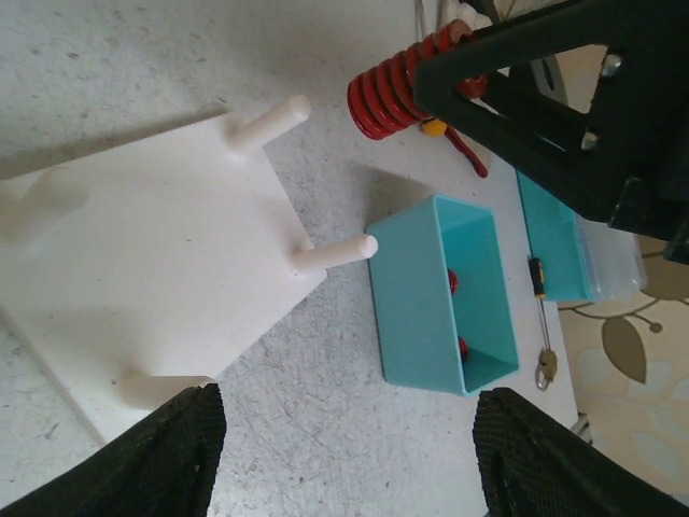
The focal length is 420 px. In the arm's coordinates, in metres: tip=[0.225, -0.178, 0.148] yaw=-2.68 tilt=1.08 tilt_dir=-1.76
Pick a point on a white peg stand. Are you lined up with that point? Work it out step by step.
White peg stand: pixel (152, 252)
Going straight down, the gripper lands at: (137, 409)
Gap right in the image ≈ -0.002 m
Gap up in the image ≈ 0.070 m
Image right, in the arm's axes = (cos(yaw), sin(yaw)) = (cos(-2.68), sin(-2.68)) = (-0.895, -0.445)
Image up, in the arm's axes = (-sin(yaw), cos(yaw)) = (0.445, -0.895)
Move = gap right × image right + gap up × image up = -0.002 × (-0.895, -0.445) + 0.070 × (0.445, -0.895) = (0.033, -0.062) m
New position = tip + move = (0.225, -0.178) + (0.033, -0.062) = (0.258, -0.240) m
Distance to move = √(0.033² + (-0.062)²) = 0.070 m
Lined up (within 0.02 m)? 0.070 ≥ 0.02, so no
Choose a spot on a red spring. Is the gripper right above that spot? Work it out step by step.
Red spring: pixel (383, 110)
Going straight down, the gripper lands at: (137, 409)
Gap right in the image ≈ 0.036 m
Gap up in the image ≈ 0.113 m
Image right, in the arm's axes = (cos(yaw), sin(yaw)) = (cos(-2.68), sin(-2.68)) = (-0.895, -0.445)
Image up, in the arm's axes = (-sin(yaw), cos(yaw)) = (0.445, -0.895)
Move = gap right × image right + gap up × image up = 0.036 × (-0.895, -0.445) + 0.113 × (0.445, -0.895) = (0.018, -0.117) m
New position = tip + move = (0.225, -0.178) + (0.018, -0.117) = (0.243, -0.295) m
Distance to move = √(0.018² + (-0.117)²) = 0.118 m
Lined up (within 0.02 m)? 0.118 ≥ 0.02, so no
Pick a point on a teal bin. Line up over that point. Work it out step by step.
Teal bin: pixel (426, 329)
Going straight down, the gripper lands at: (137, 409)
Gap right in the image ≈ 0.183 m
Gap up in the image ≈ 0.054 m
Image right, in the arm's axes = (cos(yaw), sin(yaw)) = (cos(-2.68), sin(-2.68)) = (-0.895, -0.445)
Image up, in the arm's axes = (-sin(yaw), cos(yaw)) = (0.445, -0.895)
Move = gap right × image right + gap up × image up = 0.183 × (-0.895, -0.445) + 0.054 × (0.445, -0.895) = (-0.140, -0.130) m
New position = tip + move = (0.225, -0.178) + (-0.140, -0.130) = (0.085, -0.308) m
Distance to move = √((-0.140)² + (-0.130)²) = 0.191 m
Lined up to begin with (within 0.02 m)? 0.191 ≥ 0.02, so no
